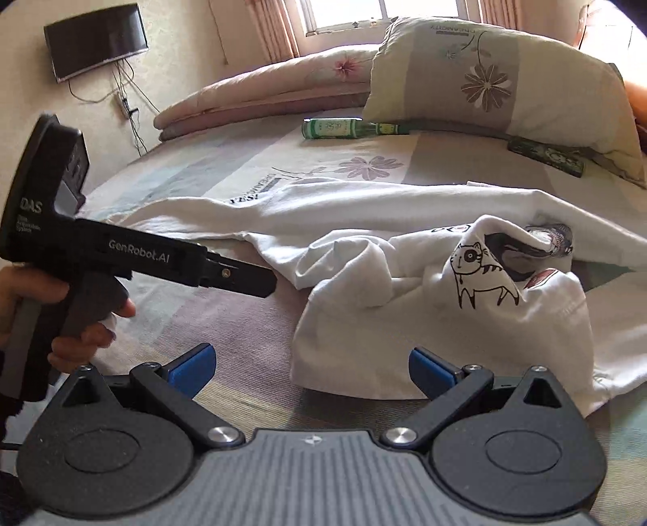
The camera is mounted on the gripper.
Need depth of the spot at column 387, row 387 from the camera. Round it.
19 cm.
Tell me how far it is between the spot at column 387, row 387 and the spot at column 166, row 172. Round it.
83 cm.
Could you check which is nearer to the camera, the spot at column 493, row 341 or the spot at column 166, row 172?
The spot at column 493, row 341.
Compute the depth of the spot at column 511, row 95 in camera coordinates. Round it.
41 cm.
